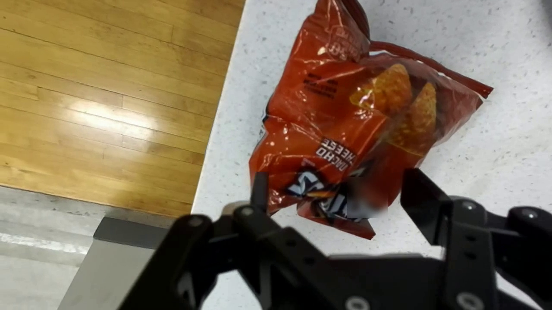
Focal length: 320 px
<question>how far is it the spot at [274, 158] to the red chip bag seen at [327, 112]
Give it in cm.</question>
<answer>3.5 cm.</answer>
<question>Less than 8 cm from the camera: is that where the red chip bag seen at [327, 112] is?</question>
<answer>No.</answer>
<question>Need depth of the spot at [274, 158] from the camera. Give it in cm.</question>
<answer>16.0 cm.</answer>
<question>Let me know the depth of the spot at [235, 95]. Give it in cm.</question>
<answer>19.6 cm.</answer>
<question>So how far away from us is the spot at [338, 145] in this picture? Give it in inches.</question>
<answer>5.9 in.</answer>
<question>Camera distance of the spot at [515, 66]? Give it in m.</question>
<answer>0.192 m.</answer>
